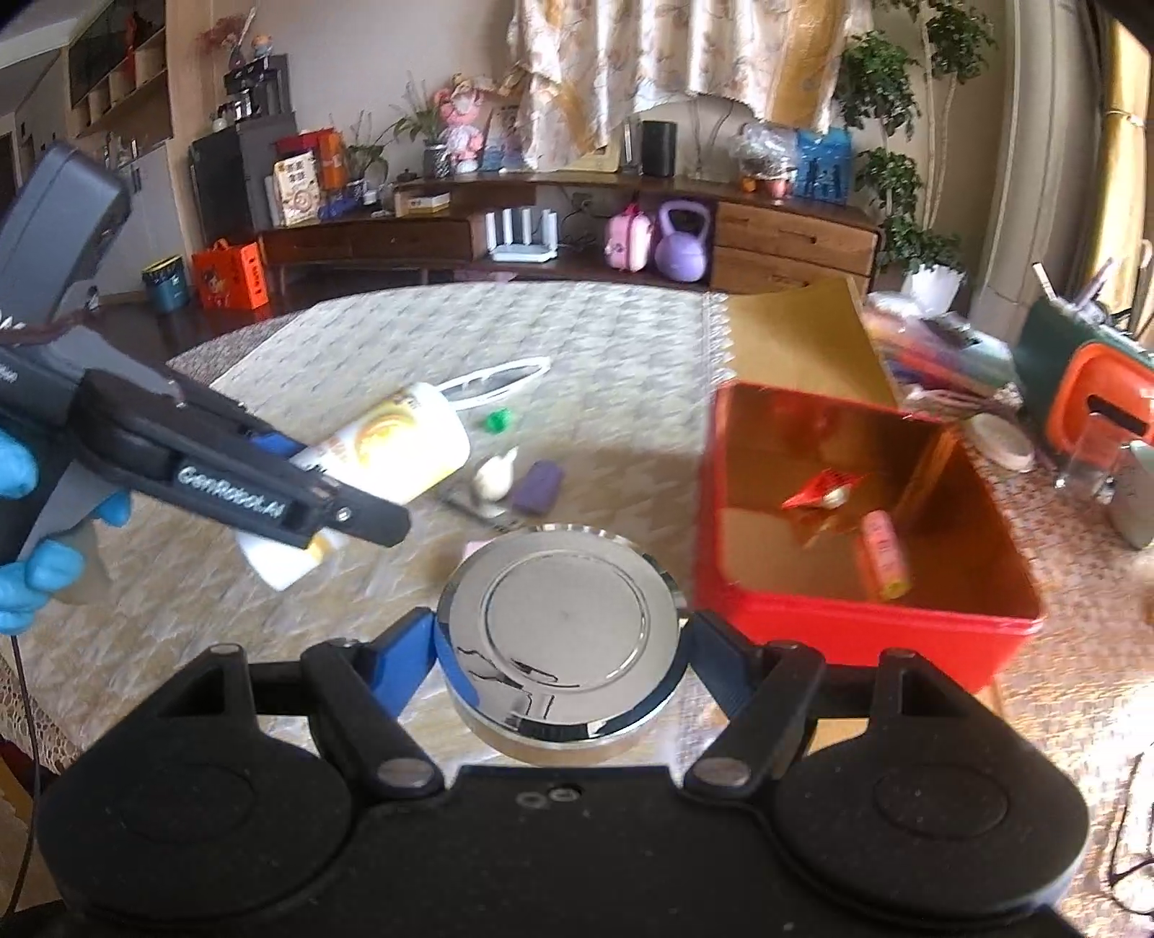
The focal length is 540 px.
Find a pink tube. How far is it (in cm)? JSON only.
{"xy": [883, 555], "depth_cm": 27.5}
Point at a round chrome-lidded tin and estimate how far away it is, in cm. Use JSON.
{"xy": [566, 635], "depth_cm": 13.0}
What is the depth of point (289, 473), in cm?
14.7
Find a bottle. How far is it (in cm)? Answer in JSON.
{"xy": [389, 447], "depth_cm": 21.0}
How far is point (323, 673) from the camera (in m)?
0.08
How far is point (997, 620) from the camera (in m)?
0.18
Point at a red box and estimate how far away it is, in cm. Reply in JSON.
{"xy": [865, 613], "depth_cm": 19.6}
